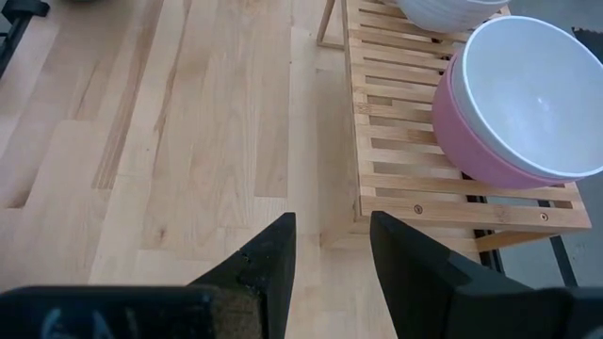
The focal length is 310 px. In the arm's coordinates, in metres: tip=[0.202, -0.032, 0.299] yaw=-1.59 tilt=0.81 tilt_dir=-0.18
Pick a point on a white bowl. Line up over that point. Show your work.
White bowl: at (529, 74)
Spot straight below the gripper: (270, 288)
Gap right in the picture ≈ 0.224 m
Gap up in the picture ≈ 0.180 m
Picture right, in the arm's axes = (cos(yaw), sin(yaw)) = (cos(-1.59), sin(-1.59)) = (-0.019, -1.000)
Picture up, in the arm's axes = (-sin(yaw), cos(yaw)) = (1.000, -0.019)
Move = gap right × picture right + gap up × picture up = 0.224 × (-0.019, -1.000) + 0.180 × (1.000, -0.019) = (0.176, -0.227) m
Target = tip + move = (0.202, -0.032) + (0.176, -0.227) = (0.378, -0.259) m
Distance to move = √(0.176² + (-0.227)²) = 0.287 m
Lined up to begin with (within 0.02 m)? 0.287 ≥ 0.02, so no
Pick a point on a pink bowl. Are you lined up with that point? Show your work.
Pink bowl: at (467, 152)
Spot straight below the gripper: (270, 288)
Gap right in the picture ≈ 0.143 m
Gap up in the picture ≈ 0.094 m
Picture right, in the arm's axes = (cos(yaw), sin(yaw)) = (cos(-1.59), sin(-1.59)) = (-0.019, -1.000)
Picture up, in the arm's axes = (-sin(yaw), cos(yaw)) = (1.000, -0.019)
Move = gap right × picture right + gap up × picture up = 0.143 × (-0.019, -1.000) + 0.094 × (1.000, -0.019) = (0.091, -0.145) m
Target = tip + move = (0.202, -0.032) + (0.091, -0.145) = (0.293, -0.177) m
Distance to move = √(0.091² + (-0.145)²) = 0.171 m
Lined up (within 0.02 m)? 0.171 ≥ 0.02, so no
